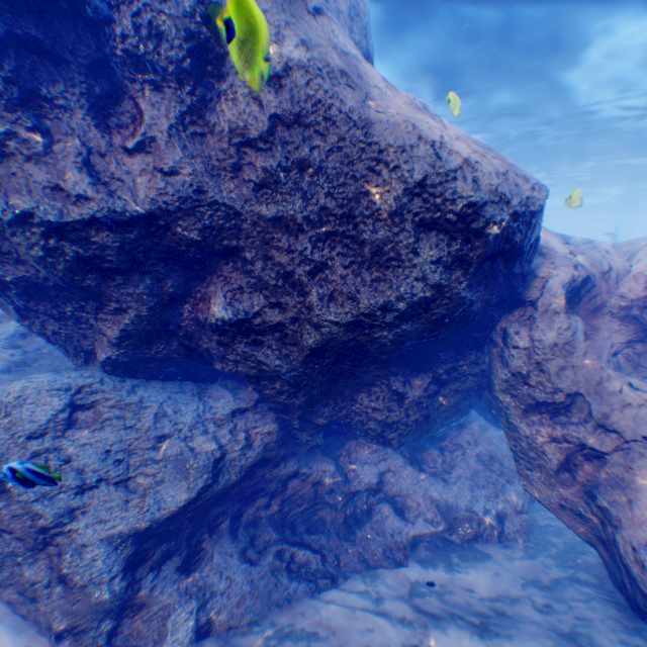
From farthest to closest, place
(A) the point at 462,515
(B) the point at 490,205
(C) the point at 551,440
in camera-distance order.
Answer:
(A) the point at 462,515, (C) the point at 551,440, (B) the point at 490,205

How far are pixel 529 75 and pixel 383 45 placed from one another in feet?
19.6

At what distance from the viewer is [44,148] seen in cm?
366

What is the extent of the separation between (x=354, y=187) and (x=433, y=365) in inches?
137

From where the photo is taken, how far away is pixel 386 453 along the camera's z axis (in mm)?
7168

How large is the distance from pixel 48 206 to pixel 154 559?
16.0 feet

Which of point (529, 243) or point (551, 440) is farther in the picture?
point (551, 440)

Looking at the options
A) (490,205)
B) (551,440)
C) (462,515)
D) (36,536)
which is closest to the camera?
(490,205)

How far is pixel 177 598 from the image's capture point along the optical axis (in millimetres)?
4617

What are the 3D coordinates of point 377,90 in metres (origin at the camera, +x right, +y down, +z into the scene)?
(0.70, -3.03, 4.21)

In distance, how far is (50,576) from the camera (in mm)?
4301

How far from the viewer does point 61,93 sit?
3713 mm

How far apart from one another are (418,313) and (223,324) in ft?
8.51

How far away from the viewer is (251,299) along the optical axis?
171 inches

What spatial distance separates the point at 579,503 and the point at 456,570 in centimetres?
226

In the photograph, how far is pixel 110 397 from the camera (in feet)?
16.2

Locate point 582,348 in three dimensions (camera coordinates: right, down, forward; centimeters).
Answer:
(388, 37, 484)

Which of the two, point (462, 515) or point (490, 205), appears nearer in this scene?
point (490, 205)

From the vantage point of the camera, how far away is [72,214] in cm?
369

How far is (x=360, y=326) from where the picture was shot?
435 cm

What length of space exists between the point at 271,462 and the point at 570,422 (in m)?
5.01

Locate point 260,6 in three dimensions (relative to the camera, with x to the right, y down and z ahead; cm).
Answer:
(-72, -362, 370)

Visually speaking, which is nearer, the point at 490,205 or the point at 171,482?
the point at 490,205
